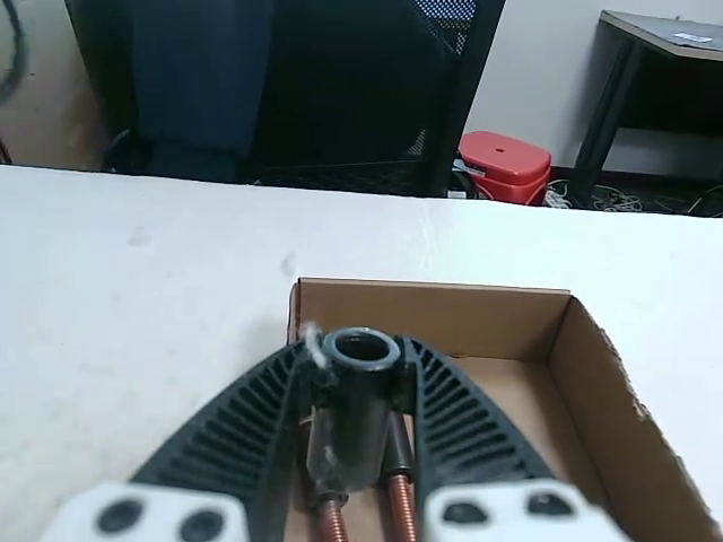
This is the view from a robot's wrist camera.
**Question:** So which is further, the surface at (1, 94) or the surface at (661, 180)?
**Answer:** The farther one is the surface at (661, 180).

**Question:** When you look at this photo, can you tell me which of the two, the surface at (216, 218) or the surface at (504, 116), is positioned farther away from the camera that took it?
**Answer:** I'd go with the surface at (504, 116).

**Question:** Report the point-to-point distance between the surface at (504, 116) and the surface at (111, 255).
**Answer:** roughly 167.1 centimeters

